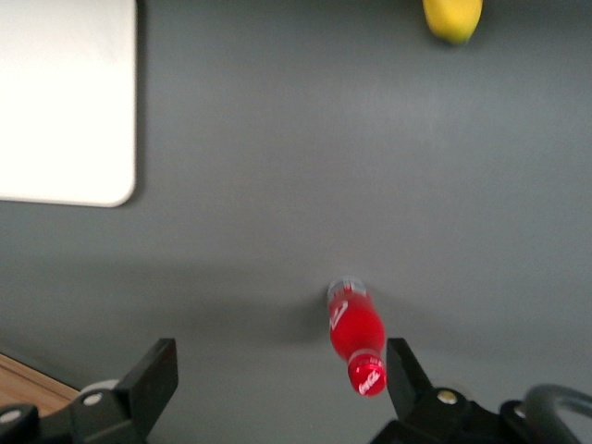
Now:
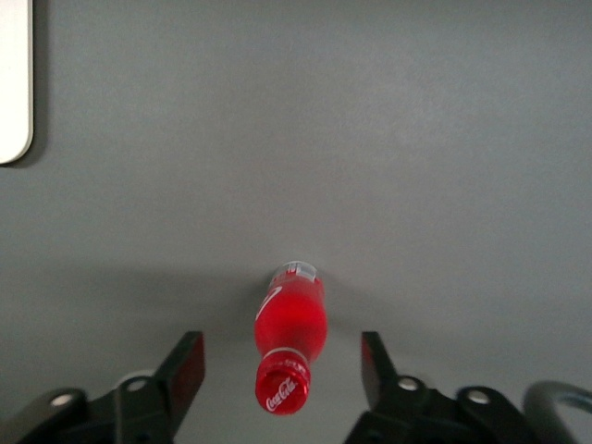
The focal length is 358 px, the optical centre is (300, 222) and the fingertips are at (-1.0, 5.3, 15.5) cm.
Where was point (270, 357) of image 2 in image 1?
[358, 357]
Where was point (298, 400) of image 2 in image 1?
[380, 386]
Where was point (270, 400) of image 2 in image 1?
[361, 386]
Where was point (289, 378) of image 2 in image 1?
[374, 371]
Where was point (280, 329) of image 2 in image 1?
[357, 336]
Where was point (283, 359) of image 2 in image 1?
[368, 358]
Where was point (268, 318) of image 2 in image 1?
[345, 328]
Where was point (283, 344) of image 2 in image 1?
[362, 347]
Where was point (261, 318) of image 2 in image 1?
[339, 328]
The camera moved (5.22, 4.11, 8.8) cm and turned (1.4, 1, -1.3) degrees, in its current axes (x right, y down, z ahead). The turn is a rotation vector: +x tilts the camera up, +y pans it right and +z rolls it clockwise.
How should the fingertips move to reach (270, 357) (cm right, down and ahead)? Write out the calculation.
Same point in image 1: (358, 357)
Lens distortion: small
Without the rotation = (358, 357) rotated by (-1.4, -1, 1.3) degrees = (349, 368)
Disparity in x = 349 - 270 = 79 px
Pixels from centre = 349 - 300 = 49 px
Depth = (focal length · move right - pixels from centre · move ahead) / disparity = (358 · 5.22 - 49 · 8.8) / 79 = (1868.76 - 431.2) / 79 = 1437.56 / 79 = 18.2 cm
Right of the camera = (x - centre x) · depth / focal length = (270 - 300) · 18.2 / 358 = -1.5 cm
Down from the camera = (y - centre y) · depth / focal length = (357 - 222) · 18.2 / 358 = 6.9 cm
Offset = (right, down, depth) - fingertips = (-1.5, 6.9, 18.2) - (-1.0, 5.3, 15.5) = (-0.5, 1.6, 2.7) cm
Would closing now pinch that exact spot? no
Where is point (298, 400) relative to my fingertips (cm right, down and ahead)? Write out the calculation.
Same point in image 1: (380, 386)
Lens distortion: small
Without the rotation = (380, 386) rotated by (-1.4, -1, 1.3) degrees = (370, 398)
Disparity in x = 370 - 298 = 72 px
Pixels from centre = 370 - 300 = 70 px
Depth = (focal length · move right - pixels from centre · move ahead) / disparity = (358 · 5.22 - 70 · 8.8) / 72 = (1868.76 - 616) / 72 = 1252.76 / 72 = 17.4 cm
Right of the camera = (x - centre x) · depth / focal length = (298 - 300) · 17.4 / 358 = -0.1 cm
Down from the camera = (y - centre y) · depth / focal length = (400 - 222) · 17.4 / 358 = 8.7 cm
Offset = (right, down, depth) - fingertips = (-0.1, 8.7, 17.4) - (-1.0, 5.3, 15.5) = (0.9, 3.4, 1.9) cm
Would closing now pinch that exact spot? no
